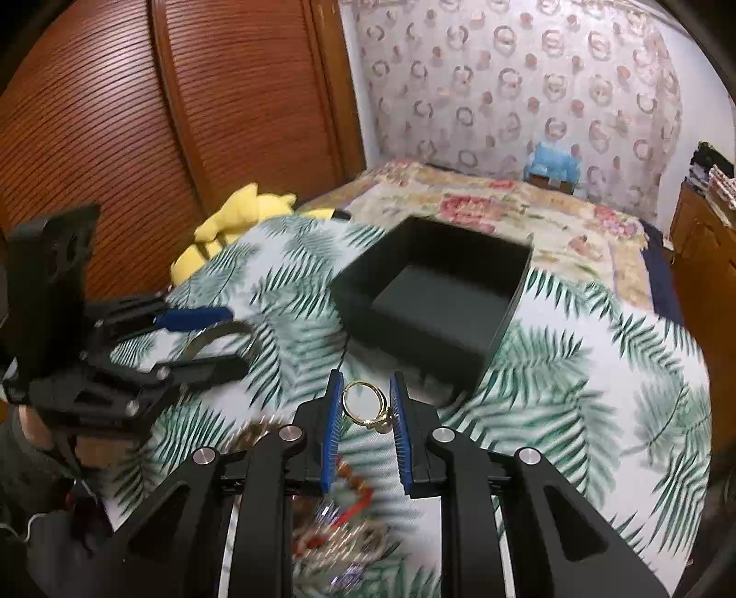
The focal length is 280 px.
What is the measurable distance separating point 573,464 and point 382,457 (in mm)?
136

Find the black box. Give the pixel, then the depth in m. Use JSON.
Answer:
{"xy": [433, 299], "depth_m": 0.265}

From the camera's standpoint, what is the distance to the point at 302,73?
89.3 centimetres

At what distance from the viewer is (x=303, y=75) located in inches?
35.43

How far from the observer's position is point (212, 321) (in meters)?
0.187

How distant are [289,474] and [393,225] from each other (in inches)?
37.92

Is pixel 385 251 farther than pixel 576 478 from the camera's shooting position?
Yes

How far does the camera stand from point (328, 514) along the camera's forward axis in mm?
130

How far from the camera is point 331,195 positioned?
1119 mm

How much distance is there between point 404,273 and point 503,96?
6.172ft

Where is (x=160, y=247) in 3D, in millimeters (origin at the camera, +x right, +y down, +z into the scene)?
(-700, -213, 760)

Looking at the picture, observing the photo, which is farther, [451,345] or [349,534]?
[451,345]

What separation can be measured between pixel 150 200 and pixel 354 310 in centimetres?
90.6

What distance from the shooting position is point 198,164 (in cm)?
74.1

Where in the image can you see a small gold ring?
(351,405)

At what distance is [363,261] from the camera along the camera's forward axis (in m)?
0.240

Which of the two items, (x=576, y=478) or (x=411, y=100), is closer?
(x=576, y=478)

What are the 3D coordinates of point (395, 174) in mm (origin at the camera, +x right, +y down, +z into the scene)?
(144, -665, 1268)

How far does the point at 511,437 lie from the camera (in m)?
0.161
